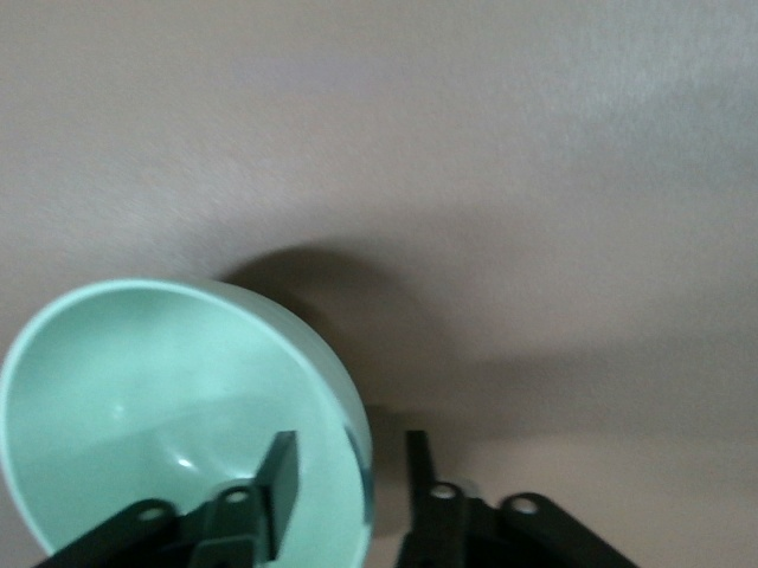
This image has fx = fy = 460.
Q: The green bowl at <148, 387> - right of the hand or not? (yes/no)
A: No.
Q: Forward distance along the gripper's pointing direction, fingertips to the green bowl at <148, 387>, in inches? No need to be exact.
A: The green bowl at <148, 387>: 1 in.
